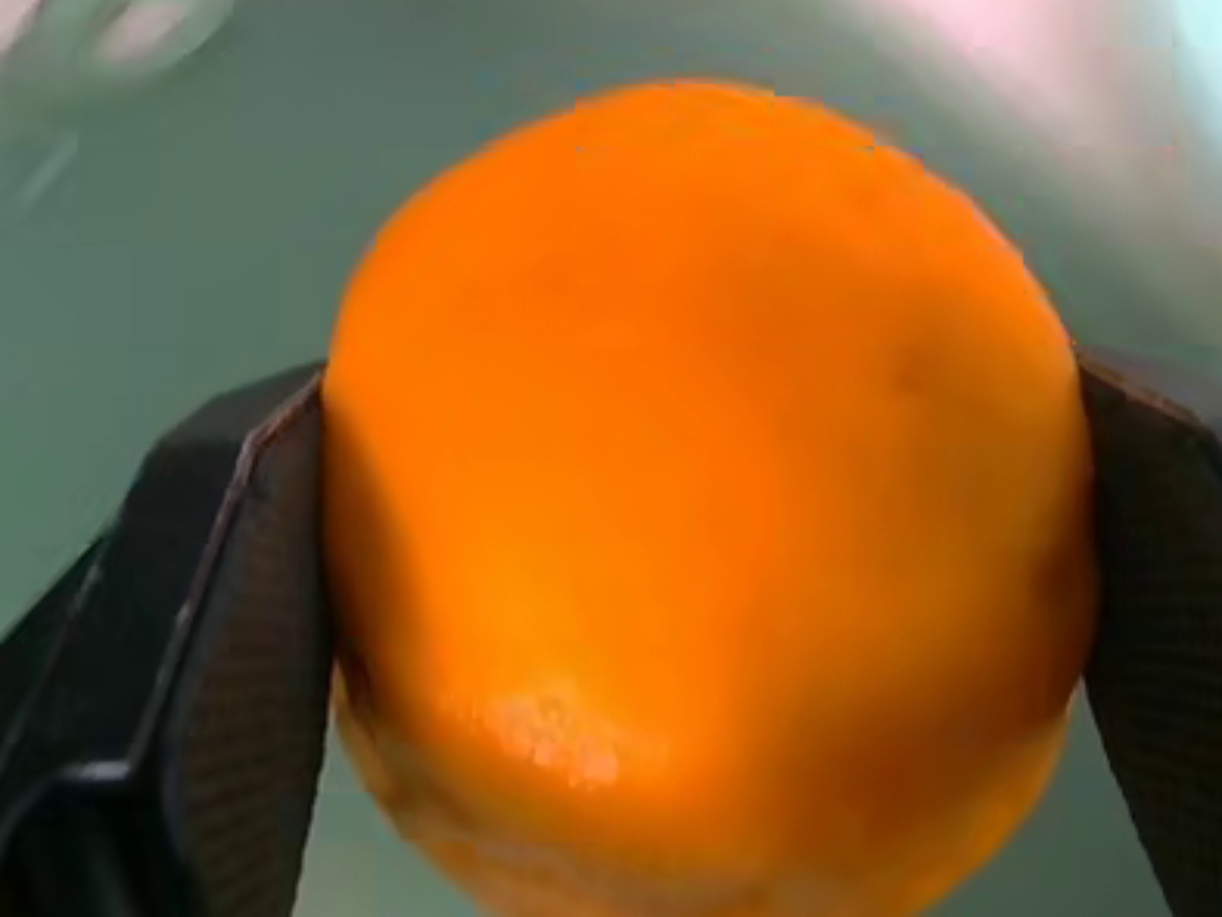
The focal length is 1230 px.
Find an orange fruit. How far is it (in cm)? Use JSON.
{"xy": [710, 474], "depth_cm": 7.6}
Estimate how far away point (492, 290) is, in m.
0.085
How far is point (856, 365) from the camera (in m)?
0.080
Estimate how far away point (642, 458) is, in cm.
7.7
